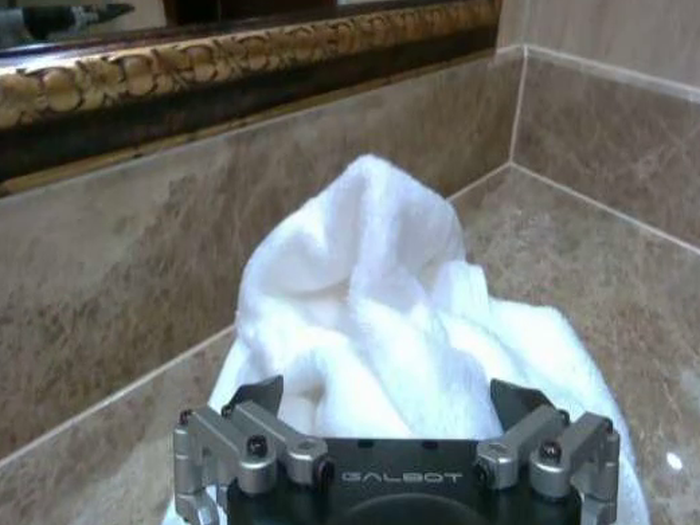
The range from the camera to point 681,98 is 43.5 cm.
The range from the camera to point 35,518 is 25.4 cm.
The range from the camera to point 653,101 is 45.3 cm.
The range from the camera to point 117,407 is 30.4 cm.
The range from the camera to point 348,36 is 33.5 cm.
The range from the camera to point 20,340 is 25.8 cm.
